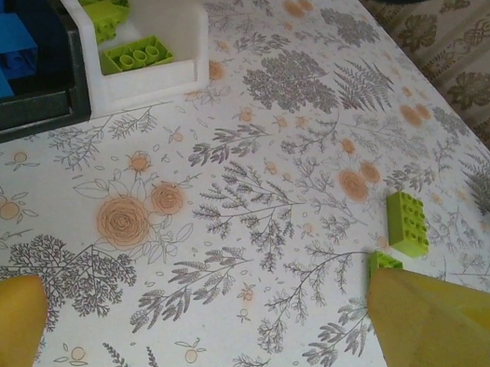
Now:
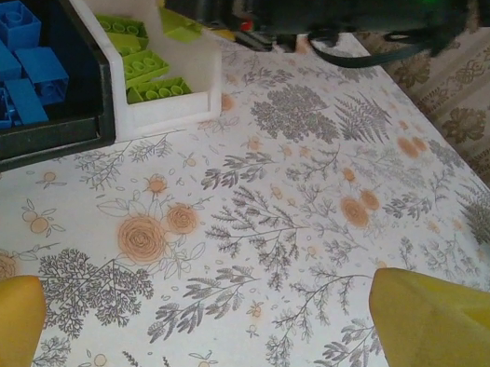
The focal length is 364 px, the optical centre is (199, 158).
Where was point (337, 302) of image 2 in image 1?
[334, 281]
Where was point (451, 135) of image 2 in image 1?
[456, 101]
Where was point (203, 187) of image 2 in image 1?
[191, 164]
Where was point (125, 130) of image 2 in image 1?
[101, 104]
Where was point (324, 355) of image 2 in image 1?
[320, 337]
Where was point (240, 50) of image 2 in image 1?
[232, 14]
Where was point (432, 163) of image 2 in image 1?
[436, 131]
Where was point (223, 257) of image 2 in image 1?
[212, 238]
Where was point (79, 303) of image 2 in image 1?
[54, 293]
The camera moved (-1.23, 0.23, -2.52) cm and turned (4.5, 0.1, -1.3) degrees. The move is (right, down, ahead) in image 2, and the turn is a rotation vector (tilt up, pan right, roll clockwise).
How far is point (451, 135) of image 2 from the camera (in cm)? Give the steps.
In image 1: (456, 101)
Lens distortion: small
With the camera's turn undone = (456, 101) rotated by (-4.5, -0.1, 1.3) degrees = (454, 136)
Disparity in x = 454 − 451 = 3 px, too small to triangulate
Depth by eye ≈ 67.6 cm
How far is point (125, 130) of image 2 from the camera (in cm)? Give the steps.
In image 1: (101, 104)
Lens distortion: small
With the camera's turn undone = (101, 104) rotated by (-4.5, -0.1, 1.3) degrees = (102, 131)
Disparity in x = 102 − 125 = -23 px
Pixels from centre = 102 − 199 = -97 px
Depth = (focal length × move right − pixels from centre × move ahead) ÷ disparity = (364 × (-1.23) − (-97) × (-2.52)) ÷ (-23) = (-447.72 − 244.44) ÷ (-23) = -692.16 ÷ (-23) = 30.1 cm
